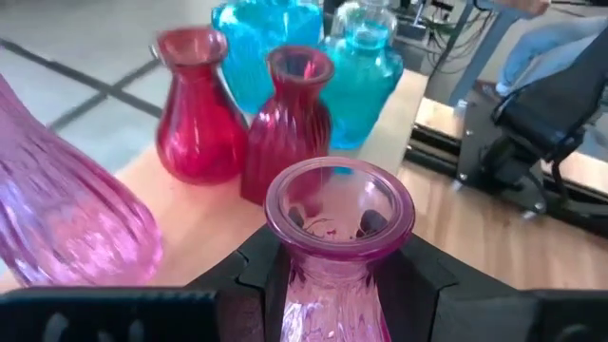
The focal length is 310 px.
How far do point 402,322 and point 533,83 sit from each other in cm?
40.9

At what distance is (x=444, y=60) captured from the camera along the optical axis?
2356 mm

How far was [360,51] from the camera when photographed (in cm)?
22.2

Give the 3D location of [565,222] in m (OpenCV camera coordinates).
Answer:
(0.378, 0.071, 0.443)

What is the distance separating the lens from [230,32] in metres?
0.222

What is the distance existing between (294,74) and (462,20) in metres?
2.604

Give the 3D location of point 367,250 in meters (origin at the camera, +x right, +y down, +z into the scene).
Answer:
(0.013, 0.016, 0.064)

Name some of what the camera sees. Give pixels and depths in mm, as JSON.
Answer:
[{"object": "shelf", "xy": [214, 214], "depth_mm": 220}, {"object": "larger pink vase", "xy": [66, 218], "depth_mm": 130}, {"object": "round red vase", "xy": [195, 108], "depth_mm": 192}, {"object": "ribbed red vase", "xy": [289, 123], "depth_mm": 176}]

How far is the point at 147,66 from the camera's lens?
1.988 meters

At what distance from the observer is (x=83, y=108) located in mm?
1670

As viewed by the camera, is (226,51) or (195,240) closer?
(226,51)

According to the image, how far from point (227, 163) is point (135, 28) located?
8.577 ft

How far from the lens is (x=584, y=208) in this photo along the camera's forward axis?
431mm

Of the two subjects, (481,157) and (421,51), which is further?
(421,51)

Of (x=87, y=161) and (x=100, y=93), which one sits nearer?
(x=87, y=161)

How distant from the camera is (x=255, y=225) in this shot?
0.219 m

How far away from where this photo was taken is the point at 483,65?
132.1 cm
